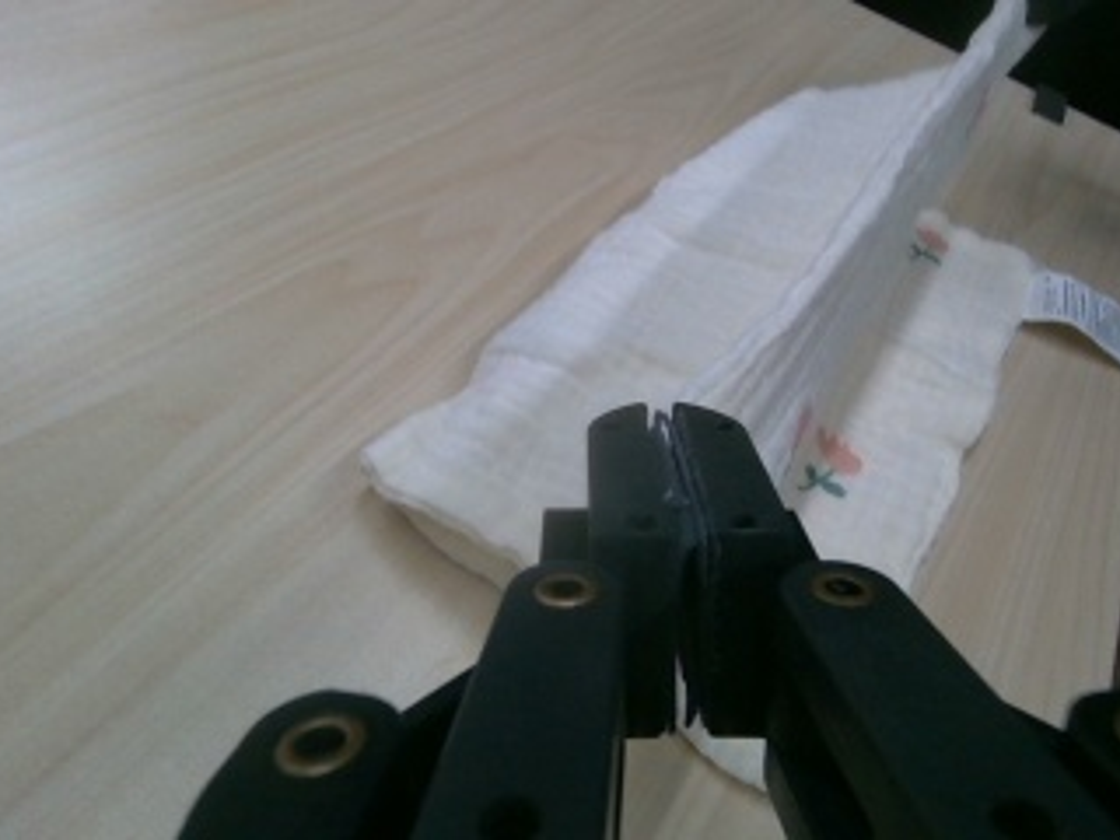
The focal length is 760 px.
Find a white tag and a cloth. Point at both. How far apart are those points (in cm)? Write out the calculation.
White tag: at (1065, 302), depth: about 31.7 cm
Cloth: at (880, 341), depth: about 28.6 cm
Difference in the image plane: about 9.2 cm
Depth difference = 31.7 - 28.6 = 3.1 cm
Straight-line distance = sqrt(difference in the image plane^2 + depth difference^2) = sqrt(9.2^2 + 3.1^2) = 9.7 cm
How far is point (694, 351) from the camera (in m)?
0.25
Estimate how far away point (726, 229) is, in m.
0.29
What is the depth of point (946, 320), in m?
0.30
